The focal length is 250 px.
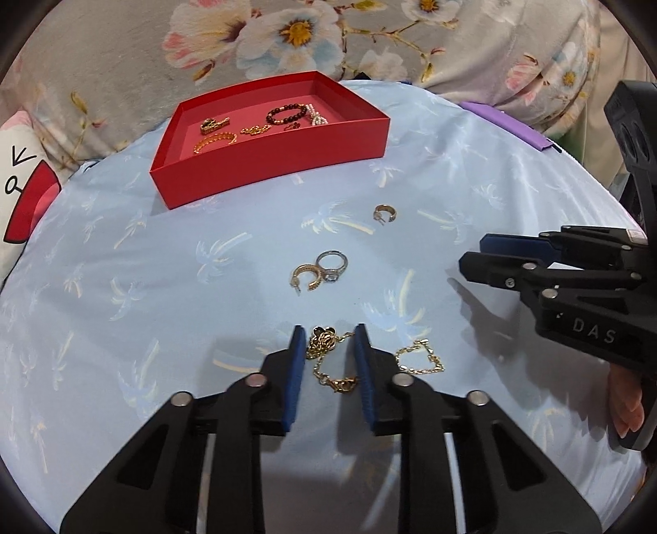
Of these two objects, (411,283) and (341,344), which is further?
(411,283)

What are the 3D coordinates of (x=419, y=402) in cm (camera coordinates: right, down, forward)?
(2.8, 4.1, 6.5)

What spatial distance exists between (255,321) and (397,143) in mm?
277

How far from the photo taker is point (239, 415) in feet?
0.196

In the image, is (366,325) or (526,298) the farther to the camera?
(366,325)

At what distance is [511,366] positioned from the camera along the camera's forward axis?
110 mm

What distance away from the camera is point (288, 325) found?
134 millimetres

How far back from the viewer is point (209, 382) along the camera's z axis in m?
0.111

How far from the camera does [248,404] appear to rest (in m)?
0.065

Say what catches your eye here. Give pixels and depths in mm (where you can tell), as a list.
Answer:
- gold hoop earring (305, 277)
- red tray (267, 158): 215 mm
- flower charm (325, 343): 127 mm
- silver ring (333, 265)

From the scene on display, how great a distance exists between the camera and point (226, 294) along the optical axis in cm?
14.8

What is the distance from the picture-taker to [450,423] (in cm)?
6.2

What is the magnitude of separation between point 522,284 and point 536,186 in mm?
273

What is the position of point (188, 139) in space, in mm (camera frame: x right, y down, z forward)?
(-210, -191, 302)

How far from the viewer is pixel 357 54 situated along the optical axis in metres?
0.412

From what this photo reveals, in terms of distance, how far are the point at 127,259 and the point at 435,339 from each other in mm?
243

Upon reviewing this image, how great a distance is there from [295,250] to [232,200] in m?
0.093

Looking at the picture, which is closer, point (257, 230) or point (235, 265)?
point (235, 265)
